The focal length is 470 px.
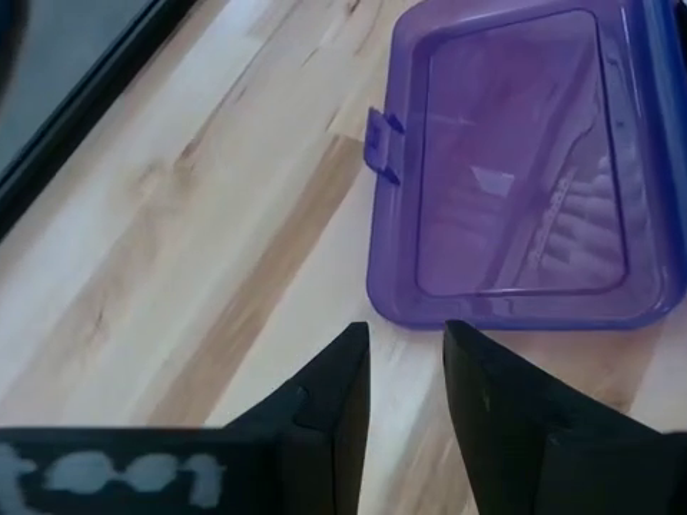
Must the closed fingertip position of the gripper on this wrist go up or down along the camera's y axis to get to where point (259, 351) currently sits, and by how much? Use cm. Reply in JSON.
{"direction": "down", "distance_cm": 3.0}

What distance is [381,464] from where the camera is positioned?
0.210 metres

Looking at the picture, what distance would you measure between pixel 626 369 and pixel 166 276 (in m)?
0.253

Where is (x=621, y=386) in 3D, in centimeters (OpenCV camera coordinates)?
(12.1, 5.6, 19.3)

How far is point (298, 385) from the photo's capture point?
7.3 cm

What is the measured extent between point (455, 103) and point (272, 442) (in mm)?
272

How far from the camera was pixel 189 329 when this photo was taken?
0.269 m

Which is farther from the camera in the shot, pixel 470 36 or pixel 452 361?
pixel 470 36

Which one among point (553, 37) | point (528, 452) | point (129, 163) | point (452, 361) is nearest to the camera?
point (528, 452)

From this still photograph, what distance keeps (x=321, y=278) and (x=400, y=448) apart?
98 millimetres

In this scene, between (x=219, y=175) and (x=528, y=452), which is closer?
(x=528, y=452)

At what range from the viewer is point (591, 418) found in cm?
6.0

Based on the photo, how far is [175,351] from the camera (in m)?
0.267

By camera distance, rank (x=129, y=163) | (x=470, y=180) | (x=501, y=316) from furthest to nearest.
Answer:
(x=129, y=163)
(x=470, y=180)
(x=501, y=316)

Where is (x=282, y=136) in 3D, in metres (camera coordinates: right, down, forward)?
(-0.040, -0.080, 0.309)

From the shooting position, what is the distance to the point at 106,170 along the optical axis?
1.133 feet

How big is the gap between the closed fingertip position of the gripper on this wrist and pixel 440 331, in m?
0.124

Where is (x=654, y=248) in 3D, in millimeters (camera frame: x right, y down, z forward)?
(140, -4, 200)

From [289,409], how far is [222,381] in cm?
19.9

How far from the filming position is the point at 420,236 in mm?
249

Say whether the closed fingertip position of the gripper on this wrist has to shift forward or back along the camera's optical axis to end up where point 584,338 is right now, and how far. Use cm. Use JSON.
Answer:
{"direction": "forward", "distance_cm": 9.7}

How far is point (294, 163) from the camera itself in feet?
0.974

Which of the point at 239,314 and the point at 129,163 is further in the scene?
the point at 129,163

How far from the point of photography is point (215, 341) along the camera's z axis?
0.261m

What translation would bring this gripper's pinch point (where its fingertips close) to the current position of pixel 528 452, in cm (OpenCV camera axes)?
(1.0, 0.7, -4.6)

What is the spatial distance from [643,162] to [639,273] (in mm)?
57
